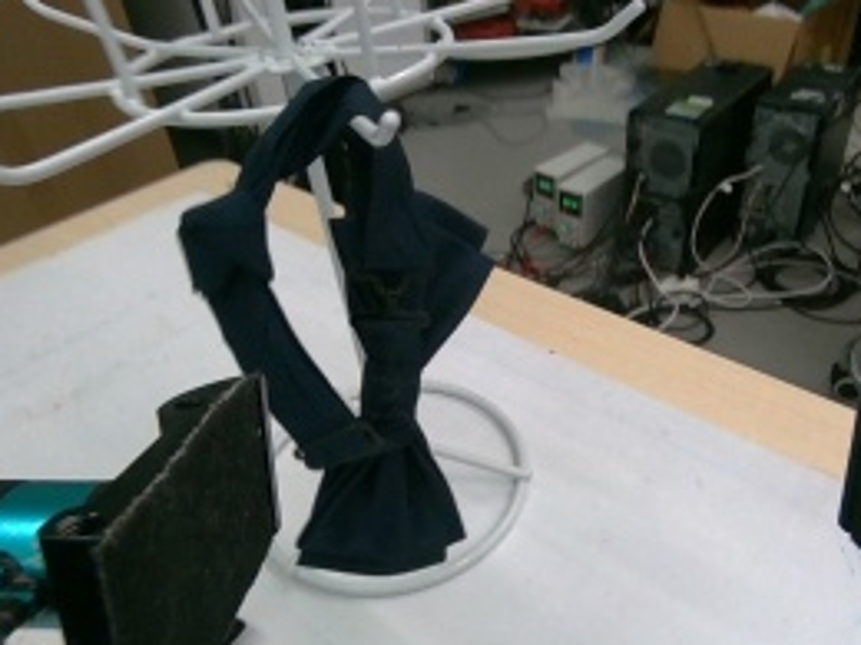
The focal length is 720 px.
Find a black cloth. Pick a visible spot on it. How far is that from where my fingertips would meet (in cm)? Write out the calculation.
Where the fingertips would meet: pixel (540, 424), depth ≈ 11.2 cm
Black cloth: pixel (382, 527), depth ≈ 21.2 cm
Ahead = object depth - fingertip depth = 21.2 - 11.2 = 10.0 cm
Right of the fingertips ≈ -3.8 cm
Down from the fingertips ≈ 3.6 cm
Total distance = √(ahead² + right² + down²) = √(10.0² + (-3.8)² + 3.6²) = 11.3 cm
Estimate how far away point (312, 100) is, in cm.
16.3
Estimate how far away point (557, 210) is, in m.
1.777
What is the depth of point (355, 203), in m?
0.181
